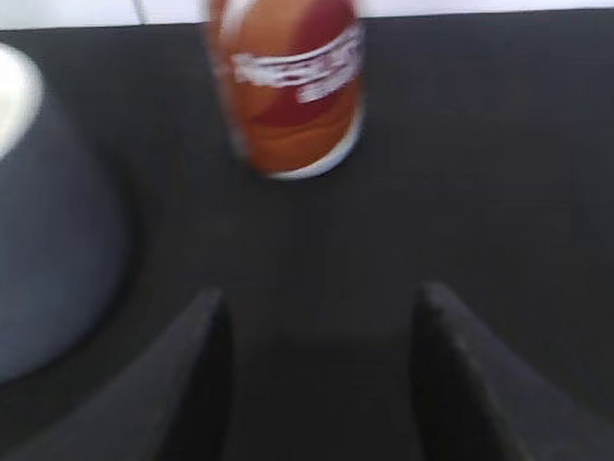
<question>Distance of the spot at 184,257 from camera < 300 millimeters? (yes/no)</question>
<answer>Yes</answer>
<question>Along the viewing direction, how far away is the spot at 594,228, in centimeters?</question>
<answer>Maybe 22.1 centimeters.</answer>
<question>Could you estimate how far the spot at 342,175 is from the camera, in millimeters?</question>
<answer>251 millimeters, roughly.</answer>
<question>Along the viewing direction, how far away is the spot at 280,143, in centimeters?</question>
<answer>Roughly 24.0 centimeters.</answer>
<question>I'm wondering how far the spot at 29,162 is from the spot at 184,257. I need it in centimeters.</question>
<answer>Best guess: 7.1 centimeters.</answer>
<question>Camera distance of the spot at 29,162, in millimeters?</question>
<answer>That's 178 millimeters.</answer>
